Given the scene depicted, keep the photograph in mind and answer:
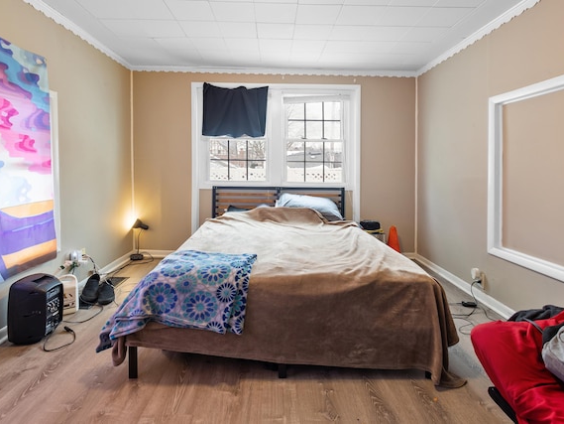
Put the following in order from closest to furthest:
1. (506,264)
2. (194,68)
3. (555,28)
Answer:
(555,28)
(506,264)
(194,68)

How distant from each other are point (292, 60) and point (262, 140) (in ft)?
3.52

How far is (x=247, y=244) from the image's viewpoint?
8.72ft

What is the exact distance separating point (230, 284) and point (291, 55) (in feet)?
9.58

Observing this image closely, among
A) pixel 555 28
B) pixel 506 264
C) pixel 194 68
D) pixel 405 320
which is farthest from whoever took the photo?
pixel 194 68

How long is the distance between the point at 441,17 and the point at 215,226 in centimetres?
274

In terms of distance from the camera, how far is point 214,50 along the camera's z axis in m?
3.61

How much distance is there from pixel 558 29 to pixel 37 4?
375 cm

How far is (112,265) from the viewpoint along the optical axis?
12.3 feet

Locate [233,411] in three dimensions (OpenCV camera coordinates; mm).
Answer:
(-236, 962, 1599)

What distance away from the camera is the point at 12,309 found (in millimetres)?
2117

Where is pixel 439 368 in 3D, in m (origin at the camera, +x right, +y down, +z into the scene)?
(0.83, 0.82, 1.77)

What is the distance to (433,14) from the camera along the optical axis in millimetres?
2800

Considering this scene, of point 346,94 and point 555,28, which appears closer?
point 555,28

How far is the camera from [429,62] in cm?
397

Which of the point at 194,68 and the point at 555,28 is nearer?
the point at 555,28

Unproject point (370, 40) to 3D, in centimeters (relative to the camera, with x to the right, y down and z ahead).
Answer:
(88, -171, 334)

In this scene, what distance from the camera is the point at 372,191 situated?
4.41 meters

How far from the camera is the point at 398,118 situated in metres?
4.36

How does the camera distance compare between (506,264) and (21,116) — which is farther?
(506,264)

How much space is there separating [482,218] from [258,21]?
2.65m

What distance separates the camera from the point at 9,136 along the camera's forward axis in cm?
220

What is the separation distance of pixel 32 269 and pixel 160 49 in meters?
2.54
